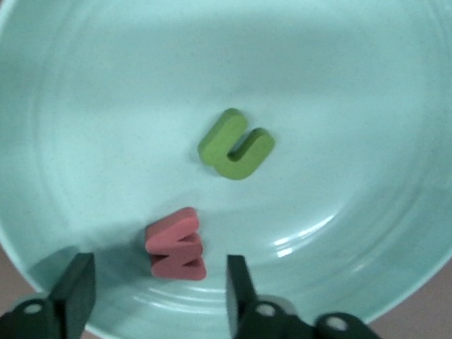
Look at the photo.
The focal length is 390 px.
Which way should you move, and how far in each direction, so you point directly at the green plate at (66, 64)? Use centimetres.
3.1 to the left, then 8.7 up
